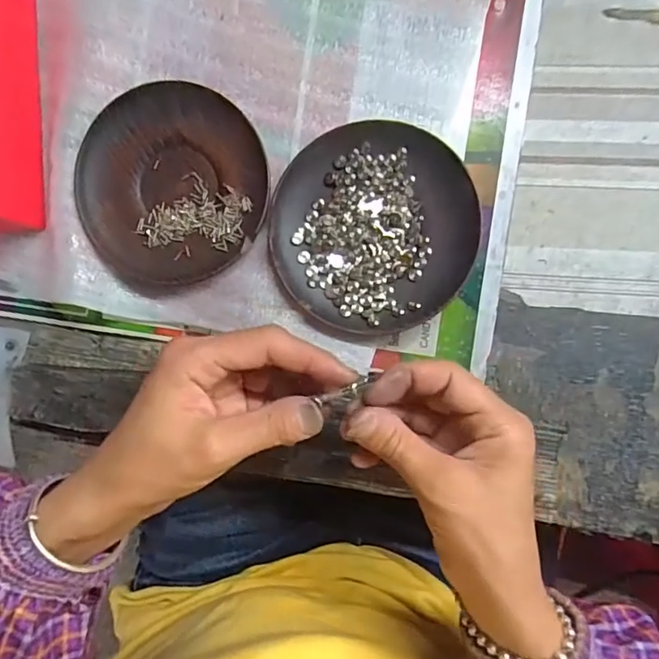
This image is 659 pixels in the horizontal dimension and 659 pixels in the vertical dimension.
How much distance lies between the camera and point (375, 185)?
0.310 meters

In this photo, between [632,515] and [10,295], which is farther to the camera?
[10,295]

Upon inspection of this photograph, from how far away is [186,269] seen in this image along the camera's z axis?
32.7 centimetres

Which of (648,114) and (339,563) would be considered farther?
(339,563)

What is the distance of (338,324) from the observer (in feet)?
1.017

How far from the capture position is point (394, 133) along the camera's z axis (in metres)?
0.304

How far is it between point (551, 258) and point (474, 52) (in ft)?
0.421

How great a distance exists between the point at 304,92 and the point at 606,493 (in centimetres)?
29.5

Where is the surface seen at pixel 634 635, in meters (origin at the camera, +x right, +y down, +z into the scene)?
(0.157, 0.158, 0.280)

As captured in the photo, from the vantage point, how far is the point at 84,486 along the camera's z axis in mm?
243

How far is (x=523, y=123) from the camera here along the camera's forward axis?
31.0 centimetres

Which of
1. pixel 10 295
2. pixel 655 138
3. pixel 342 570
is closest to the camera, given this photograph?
pixel 655 138

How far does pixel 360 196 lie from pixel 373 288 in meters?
0.054

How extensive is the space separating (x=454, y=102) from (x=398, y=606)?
33.3 cm

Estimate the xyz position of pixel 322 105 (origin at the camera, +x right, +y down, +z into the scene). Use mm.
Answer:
(-4, -136, 324)

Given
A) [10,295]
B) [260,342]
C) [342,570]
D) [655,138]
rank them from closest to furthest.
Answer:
1. [260,342]
2. [655,138]
3. [10,295]
4. [342,570]

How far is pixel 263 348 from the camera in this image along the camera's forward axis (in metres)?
0.251

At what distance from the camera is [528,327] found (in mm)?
314

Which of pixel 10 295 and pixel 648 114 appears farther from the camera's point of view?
pixel 10 295

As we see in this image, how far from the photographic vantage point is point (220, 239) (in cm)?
32.1

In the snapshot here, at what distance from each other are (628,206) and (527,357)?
4.07 inches

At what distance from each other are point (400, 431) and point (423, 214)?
0.423 ft

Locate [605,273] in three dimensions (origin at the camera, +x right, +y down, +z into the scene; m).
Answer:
(0.158, -0.032, 0.308)
